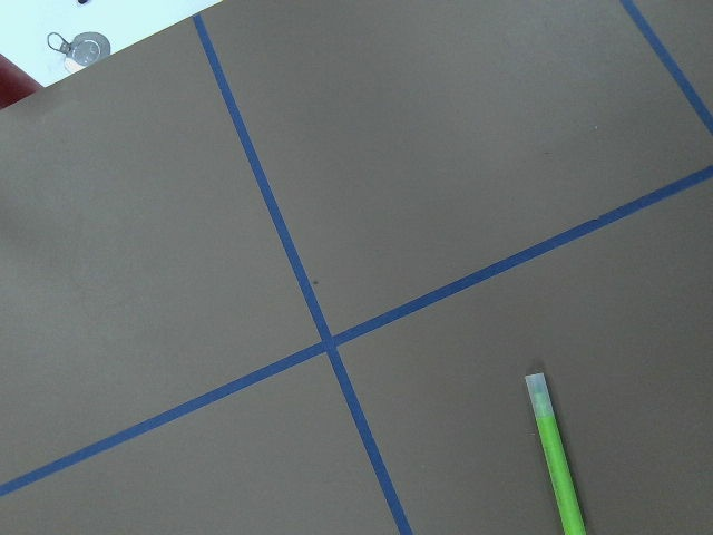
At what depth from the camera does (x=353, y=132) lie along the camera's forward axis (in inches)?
20.50

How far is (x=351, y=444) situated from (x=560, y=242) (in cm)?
26.0

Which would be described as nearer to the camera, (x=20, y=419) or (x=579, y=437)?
(x=579, y=437)

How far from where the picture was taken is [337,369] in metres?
0.471

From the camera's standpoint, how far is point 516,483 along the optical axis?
1.410 ft

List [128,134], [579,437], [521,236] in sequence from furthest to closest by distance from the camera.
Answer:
[128,134], [521,236], [579,437]

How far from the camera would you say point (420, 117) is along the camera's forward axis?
514 millimetres

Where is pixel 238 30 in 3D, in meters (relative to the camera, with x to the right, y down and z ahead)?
(-0.129, -0.262, 0.567)

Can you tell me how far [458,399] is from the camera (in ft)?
1.478

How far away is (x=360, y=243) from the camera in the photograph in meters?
0.494

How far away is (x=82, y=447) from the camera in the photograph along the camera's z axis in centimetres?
48.8

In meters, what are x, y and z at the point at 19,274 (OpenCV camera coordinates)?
(-0.352, 0.005, 0.539)

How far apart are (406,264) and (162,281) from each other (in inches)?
9.53

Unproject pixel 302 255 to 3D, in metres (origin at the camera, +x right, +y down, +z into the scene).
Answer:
(-0.052, -0.014, 0.500)

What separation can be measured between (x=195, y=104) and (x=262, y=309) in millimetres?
238

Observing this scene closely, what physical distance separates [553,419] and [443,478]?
0.340ft

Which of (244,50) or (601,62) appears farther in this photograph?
(244,50)

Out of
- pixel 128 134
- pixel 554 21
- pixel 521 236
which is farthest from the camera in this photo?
pixel 128 134

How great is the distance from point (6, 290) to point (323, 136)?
14.45 inches

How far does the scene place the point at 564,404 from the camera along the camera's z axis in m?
0.438

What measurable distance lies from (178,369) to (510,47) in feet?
1.487

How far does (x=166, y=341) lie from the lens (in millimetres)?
500

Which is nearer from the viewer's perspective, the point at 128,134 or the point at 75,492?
the point at 75,492
